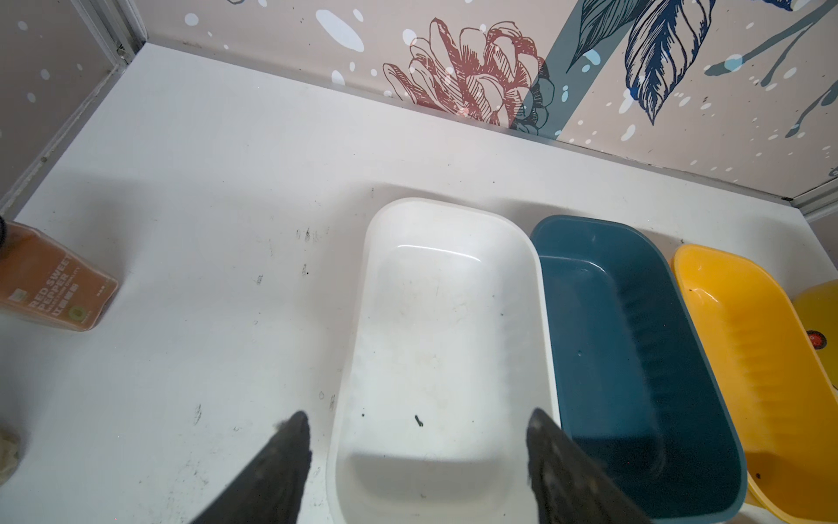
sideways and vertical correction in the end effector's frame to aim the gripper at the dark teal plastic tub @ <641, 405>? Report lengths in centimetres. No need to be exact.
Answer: right 24 cm, then down 18 cm
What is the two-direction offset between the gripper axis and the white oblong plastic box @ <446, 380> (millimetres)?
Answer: right 28 mm, then down 133 mm
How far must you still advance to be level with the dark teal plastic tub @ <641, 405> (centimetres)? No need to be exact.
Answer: ~15 cm
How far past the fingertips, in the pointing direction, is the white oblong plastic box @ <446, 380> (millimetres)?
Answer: ~133 mm
